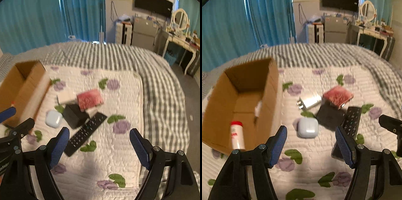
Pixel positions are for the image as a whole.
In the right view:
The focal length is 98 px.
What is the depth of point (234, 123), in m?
0.189
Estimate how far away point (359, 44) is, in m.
1.505
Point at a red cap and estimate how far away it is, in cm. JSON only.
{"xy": [237, 123], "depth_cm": 19.4}
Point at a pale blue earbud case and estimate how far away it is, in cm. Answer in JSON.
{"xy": [308, 129], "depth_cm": 21.4}
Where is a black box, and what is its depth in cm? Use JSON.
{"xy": [330, 117], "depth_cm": 22.9}
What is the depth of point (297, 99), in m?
0.278
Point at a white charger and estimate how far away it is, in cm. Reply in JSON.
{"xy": [308, 102], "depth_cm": 26.0}
